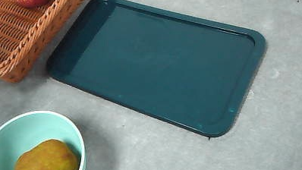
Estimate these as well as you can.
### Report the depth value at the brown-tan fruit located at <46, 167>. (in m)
0.366 m.

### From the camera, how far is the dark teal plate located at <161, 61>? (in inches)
Estimated at 18.0 in.

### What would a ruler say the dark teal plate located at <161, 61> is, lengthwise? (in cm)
I'd say 26.9 cm.

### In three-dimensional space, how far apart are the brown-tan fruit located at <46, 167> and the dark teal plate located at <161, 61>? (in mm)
That's roughly 206 mm.

